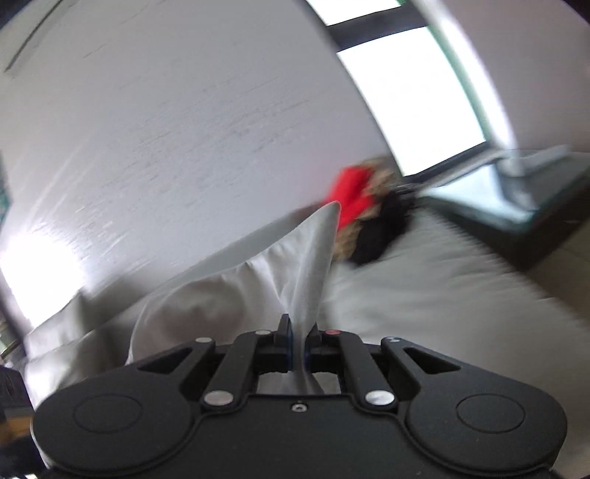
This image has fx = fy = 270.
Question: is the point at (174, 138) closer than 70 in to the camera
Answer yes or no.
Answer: Yes

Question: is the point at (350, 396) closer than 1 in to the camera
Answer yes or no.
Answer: No

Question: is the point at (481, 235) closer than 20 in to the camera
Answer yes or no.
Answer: No

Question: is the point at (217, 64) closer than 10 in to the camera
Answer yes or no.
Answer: No

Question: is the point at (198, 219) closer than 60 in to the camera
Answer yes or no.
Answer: Yes

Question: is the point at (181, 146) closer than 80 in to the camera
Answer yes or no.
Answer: Yes

